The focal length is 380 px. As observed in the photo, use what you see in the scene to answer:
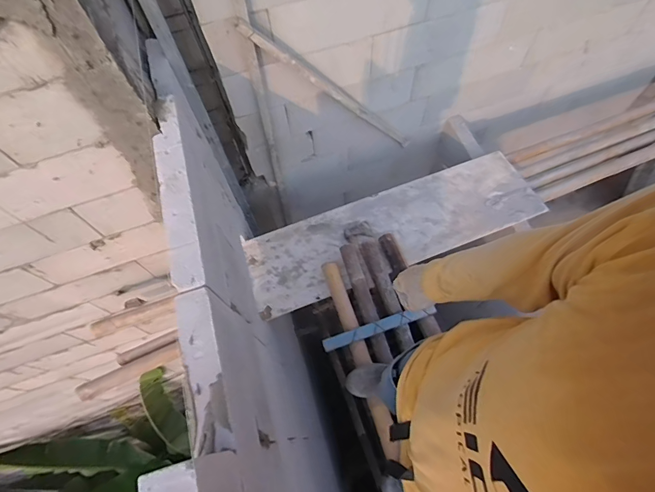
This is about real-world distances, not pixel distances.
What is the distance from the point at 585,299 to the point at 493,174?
1.66 meters

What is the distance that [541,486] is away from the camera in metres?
0.21

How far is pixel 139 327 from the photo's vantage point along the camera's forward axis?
2.11 meters

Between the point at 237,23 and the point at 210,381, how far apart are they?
3.368ft

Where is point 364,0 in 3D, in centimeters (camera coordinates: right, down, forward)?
(12.8, -85.0, 131.0)

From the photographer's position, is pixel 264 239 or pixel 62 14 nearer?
pixel 62 14

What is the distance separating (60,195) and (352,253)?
39.71 inches

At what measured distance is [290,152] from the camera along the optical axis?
1830 mm

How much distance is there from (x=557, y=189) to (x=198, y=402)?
1.65 m

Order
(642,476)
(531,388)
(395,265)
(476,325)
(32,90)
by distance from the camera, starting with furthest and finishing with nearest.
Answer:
(395,265) → (32,90) → (476,325) → (531,388) → (642,476)

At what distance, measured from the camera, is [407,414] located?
59.5cm

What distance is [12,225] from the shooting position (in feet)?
3.76

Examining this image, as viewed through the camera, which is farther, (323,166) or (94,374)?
(94,374)

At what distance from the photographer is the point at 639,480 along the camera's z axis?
16.9cm

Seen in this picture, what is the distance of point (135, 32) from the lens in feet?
3.76

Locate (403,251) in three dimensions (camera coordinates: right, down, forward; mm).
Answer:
(325, 25, 1613)

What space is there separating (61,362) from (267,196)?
4.818ft

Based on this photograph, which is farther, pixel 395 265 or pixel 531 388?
pixel 395 265

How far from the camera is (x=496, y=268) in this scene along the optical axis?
0.47 m

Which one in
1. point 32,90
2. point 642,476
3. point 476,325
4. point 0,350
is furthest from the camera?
point 0,350

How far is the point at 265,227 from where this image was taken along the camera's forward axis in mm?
2180

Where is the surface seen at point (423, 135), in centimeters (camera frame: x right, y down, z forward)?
(50.7, -58.3, 199.7)

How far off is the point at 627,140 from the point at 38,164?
2282 millimetres
